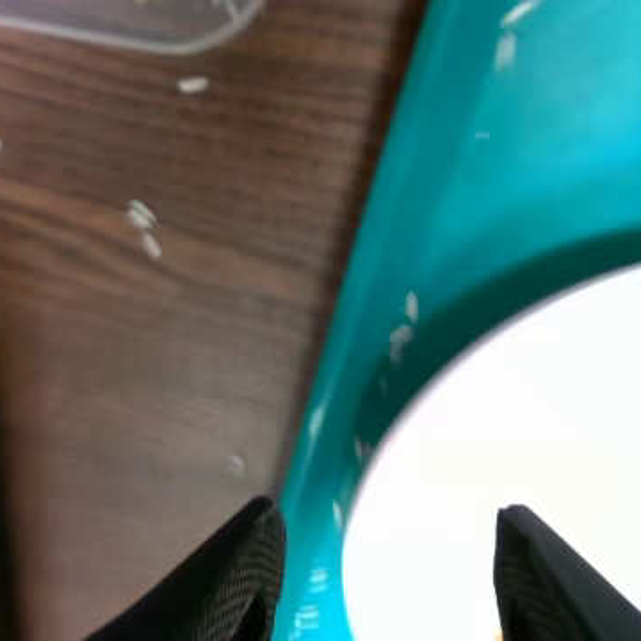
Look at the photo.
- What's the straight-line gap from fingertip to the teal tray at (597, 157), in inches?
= 3.7
